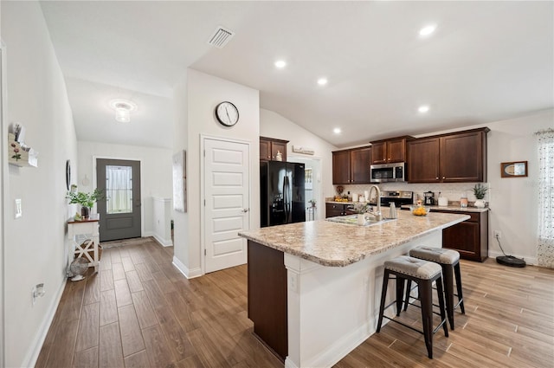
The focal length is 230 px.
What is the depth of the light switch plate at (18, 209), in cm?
154.3
